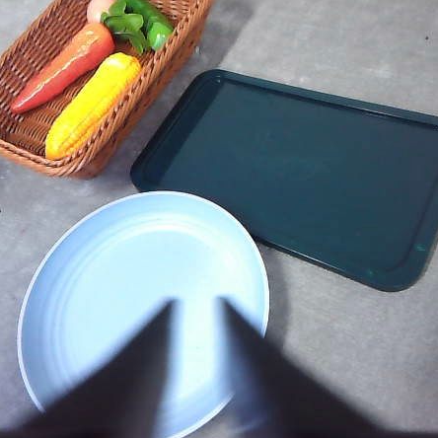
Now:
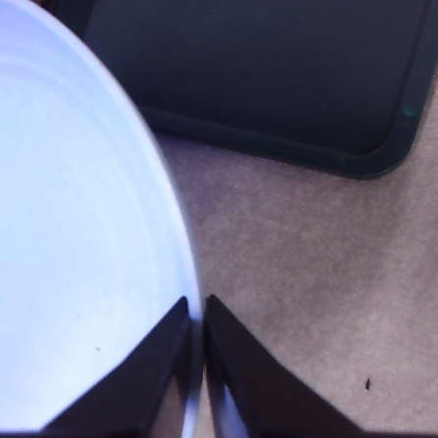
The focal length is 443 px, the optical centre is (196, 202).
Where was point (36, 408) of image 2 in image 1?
hidden
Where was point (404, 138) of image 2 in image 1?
[416, 266]
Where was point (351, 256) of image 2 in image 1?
[371, 347]
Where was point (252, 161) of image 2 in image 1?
[299, 263]
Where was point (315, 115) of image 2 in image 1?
[351, 239]
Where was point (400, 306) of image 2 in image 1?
[407, 391]
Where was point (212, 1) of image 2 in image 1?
[283, 152]
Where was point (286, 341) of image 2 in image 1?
hidden
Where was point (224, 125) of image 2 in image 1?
[282, 234]
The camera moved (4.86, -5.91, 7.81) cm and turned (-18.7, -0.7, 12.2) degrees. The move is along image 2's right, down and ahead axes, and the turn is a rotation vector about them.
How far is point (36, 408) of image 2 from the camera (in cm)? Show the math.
Match in image 1: hidden, so can't triangulate
Estimated depth ≈ 17.1 cm
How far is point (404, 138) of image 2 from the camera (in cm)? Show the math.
Match in image 1: (416, 266)
Lens distortion: small
Without the rotation = (416, 266) rotated by (18.7, 0.7, -12.2) degrees = (421, 71)
Disparity in y = 71 - 138 = -67 px
Pixels from centre = 71 - 202 = -131 px
Depth = (focal length × move down - pixels from centre × move ahead) / disparity = (443 × (-5.91) - (-131) × 7.81) / (-67) = (-2618.13 - (-1023.11)) / (-67) = -1595.02 / (-67) = 23.8 cm
